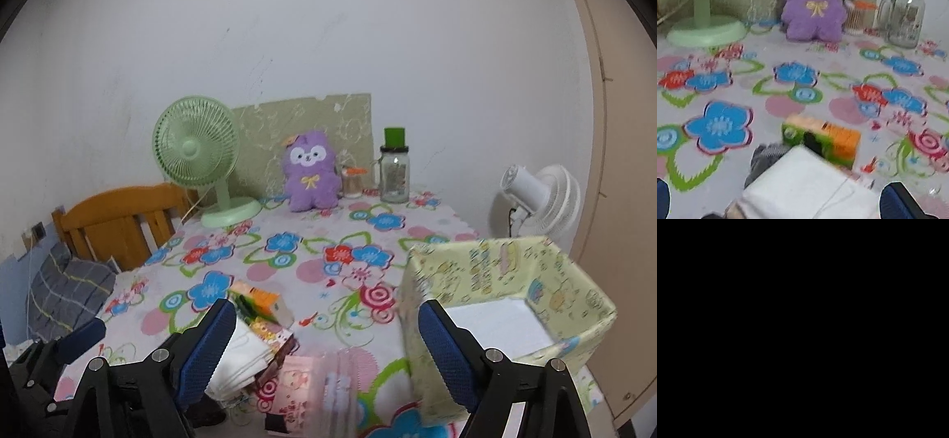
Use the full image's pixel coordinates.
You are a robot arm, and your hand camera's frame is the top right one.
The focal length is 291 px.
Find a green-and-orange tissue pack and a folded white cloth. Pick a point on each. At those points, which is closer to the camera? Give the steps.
Green-and-orange tissue pack: pixel (822, 136), depth ≈ 25.3 cm
Folded white cloth: pixel (812, 211), depth ≈ 18.3 cm
Comparison: 18.3 < 25.3
Closer to the camera: folded white cloth
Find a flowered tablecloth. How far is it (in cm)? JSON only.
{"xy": [723, 122], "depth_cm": 35.2}
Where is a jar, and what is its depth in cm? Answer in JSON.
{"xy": [907, 13], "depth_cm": 56.8}
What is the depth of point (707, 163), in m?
0.291
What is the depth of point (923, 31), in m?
0.734
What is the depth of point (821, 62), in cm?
51.5
